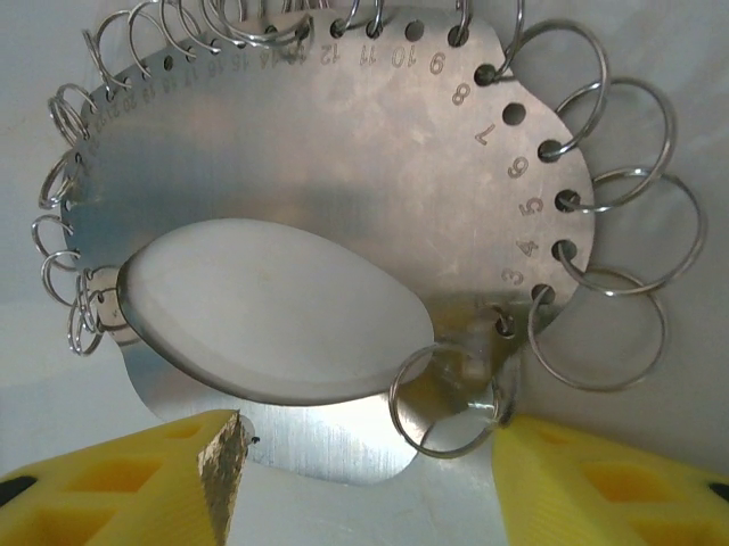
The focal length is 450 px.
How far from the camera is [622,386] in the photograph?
0.08 metres

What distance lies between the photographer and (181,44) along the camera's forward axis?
0.12 m

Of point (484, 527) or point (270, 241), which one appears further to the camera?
point (270, 241)

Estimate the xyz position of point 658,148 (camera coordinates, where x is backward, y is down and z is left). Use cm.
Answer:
(-7.7, -2.2, -5.2)

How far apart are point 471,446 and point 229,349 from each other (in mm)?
76

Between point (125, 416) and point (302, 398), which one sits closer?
point (302, 398)

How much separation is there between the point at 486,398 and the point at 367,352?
0.03m

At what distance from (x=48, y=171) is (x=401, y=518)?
7.24 inches

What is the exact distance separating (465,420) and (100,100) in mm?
147

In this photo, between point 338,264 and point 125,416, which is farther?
point 125,416

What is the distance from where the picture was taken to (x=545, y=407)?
0.09 meters

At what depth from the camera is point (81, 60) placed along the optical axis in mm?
161

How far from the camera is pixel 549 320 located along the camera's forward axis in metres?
0.09

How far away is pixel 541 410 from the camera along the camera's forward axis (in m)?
0.09

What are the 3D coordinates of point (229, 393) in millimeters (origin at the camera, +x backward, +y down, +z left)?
(-134, 36, 40)

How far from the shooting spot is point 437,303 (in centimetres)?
9.7

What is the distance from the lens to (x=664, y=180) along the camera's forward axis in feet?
0.25

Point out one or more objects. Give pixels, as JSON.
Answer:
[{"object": "keyring", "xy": [377, 15]}]
